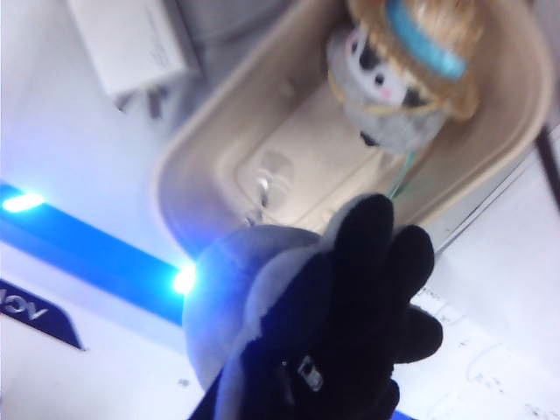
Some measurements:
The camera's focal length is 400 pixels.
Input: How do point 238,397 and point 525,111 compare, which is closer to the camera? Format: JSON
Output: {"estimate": "point 238,397"}
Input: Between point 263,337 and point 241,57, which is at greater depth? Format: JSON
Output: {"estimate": "point 241,57"}
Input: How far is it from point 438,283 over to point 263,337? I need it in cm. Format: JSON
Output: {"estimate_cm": 20.0}
